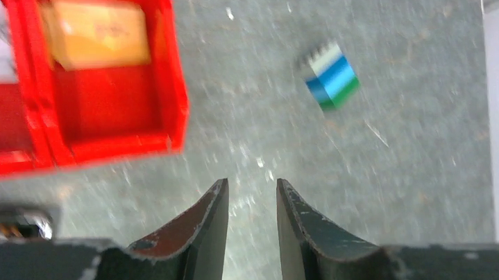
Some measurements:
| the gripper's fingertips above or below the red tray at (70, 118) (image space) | below |
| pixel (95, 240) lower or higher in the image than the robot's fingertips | lower |
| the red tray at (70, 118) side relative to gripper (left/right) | left |
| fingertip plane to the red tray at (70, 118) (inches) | 5.6 |
